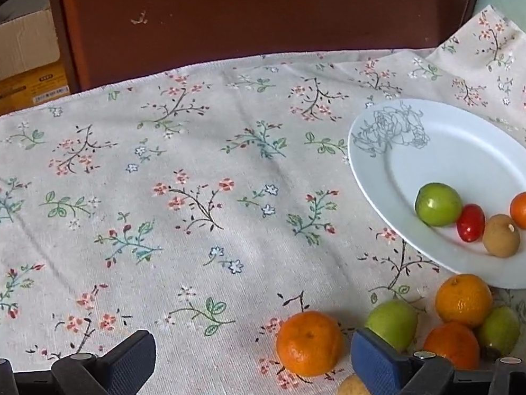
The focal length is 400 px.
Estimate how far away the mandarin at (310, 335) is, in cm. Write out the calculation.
Actual size ≈ 3.2 cm
Edge pixels: (310, 311), (310, 377)
Size in the image = 377 - 311 = 66 px
Depth = focal length · actual size / size in the image = 400 · 3.2 / 66 = 19.4 cm
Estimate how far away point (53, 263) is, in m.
0.219
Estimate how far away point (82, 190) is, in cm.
25.7
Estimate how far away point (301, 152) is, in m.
0.292
